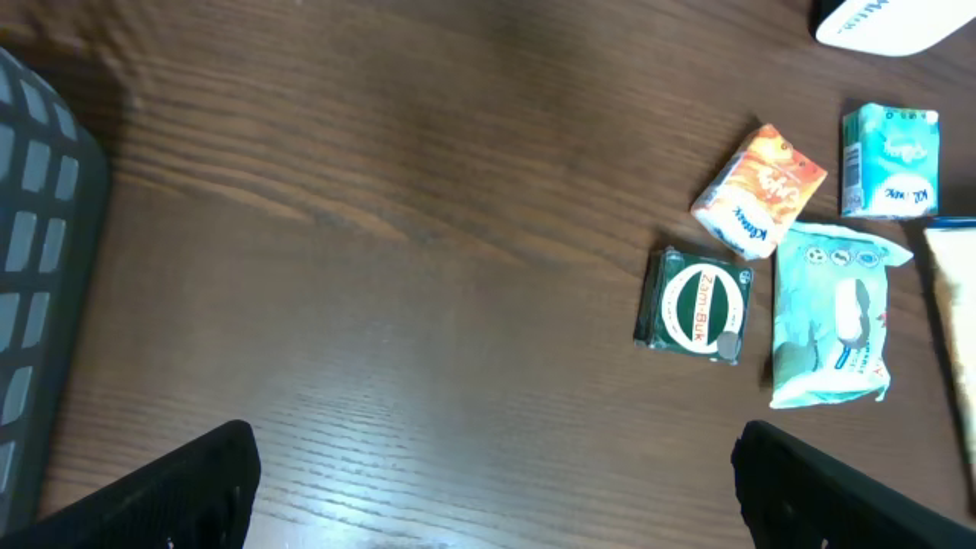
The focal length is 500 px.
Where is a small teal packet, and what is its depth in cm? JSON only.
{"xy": [889, 177], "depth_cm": 32.8}
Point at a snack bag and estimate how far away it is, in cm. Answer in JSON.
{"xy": [831, 258], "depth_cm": 31.7}
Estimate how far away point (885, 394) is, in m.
0.352
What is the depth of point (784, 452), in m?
0.080
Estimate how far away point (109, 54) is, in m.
0.296
